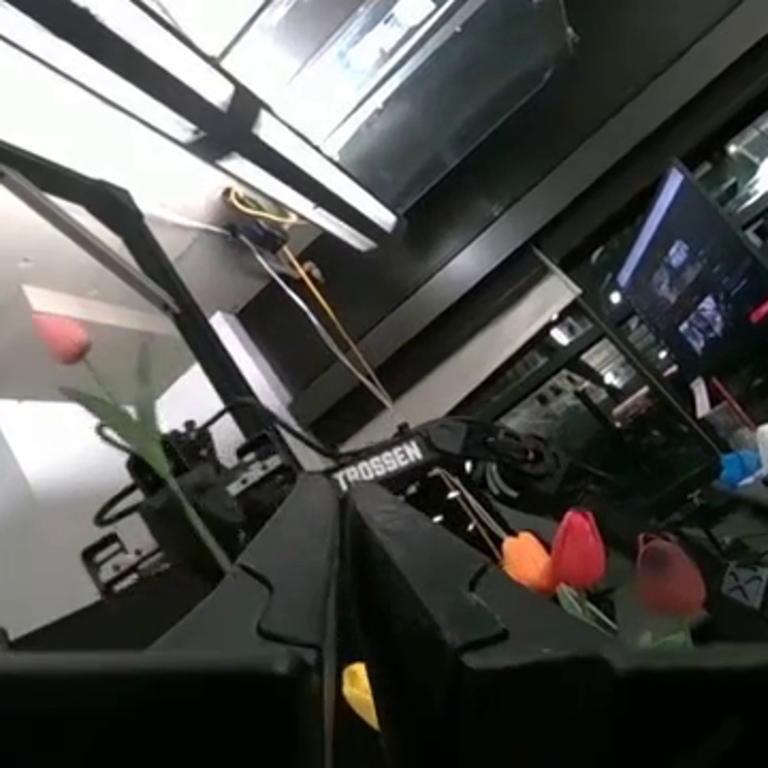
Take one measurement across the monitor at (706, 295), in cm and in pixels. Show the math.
Real size ≈ 31.5 cm
Endpoints: (645, 224), (753, 350)
Size in the image = √((753 - 645)² + (350 - 224)²) = 166 px
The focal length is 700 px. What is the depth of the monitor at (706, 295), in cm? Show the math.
Distance from the camera = focal length · real size / size in the image = 700 · 31.5 / 166 = 132.8 cm
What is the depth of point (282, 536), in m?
0.082
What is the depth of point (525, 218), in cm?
334.2
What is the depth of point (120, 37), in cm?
141.4
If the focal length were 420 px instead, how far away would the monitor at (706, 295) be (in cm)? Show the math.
Distance from the camera = focal length · real size / size in the image = 420 · 31.5 / 166 = 79.7 cm
